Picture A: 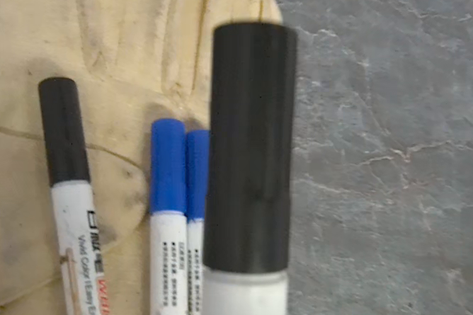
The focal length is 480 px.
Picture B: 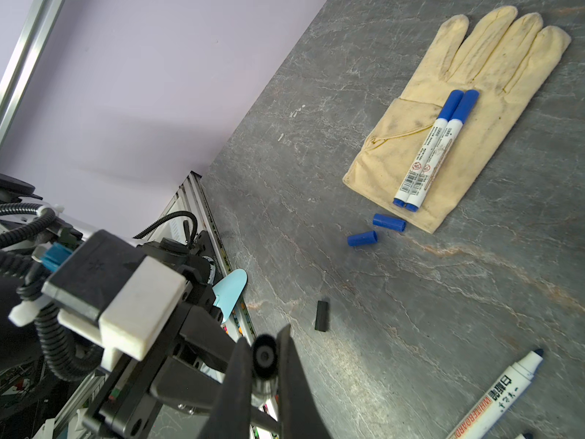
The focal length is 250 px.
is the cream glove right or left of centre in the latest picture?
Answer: Right.
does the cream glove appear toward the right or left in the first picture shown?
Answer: Left.
